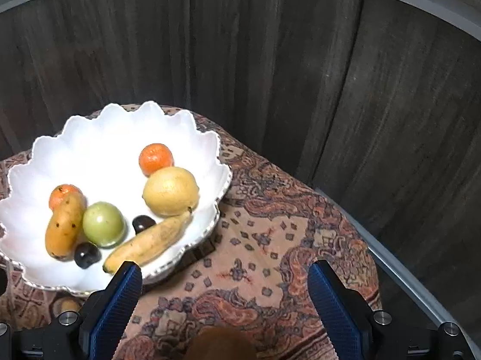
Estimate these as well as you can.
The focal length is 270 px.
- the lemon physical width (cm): 6.0
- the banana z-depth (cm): 24.8
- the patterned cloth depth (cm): 25.9
